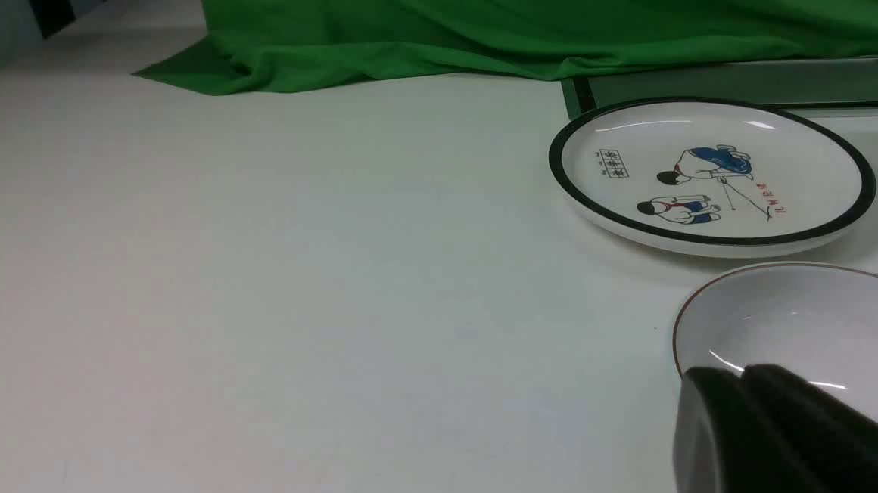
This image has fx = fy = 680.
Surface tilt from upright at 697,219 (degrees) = 89
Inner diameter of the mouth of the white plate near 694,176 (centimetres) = 18
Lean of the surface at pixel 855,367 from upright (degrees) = 90
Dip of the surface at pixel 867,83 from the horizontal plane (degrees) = 1
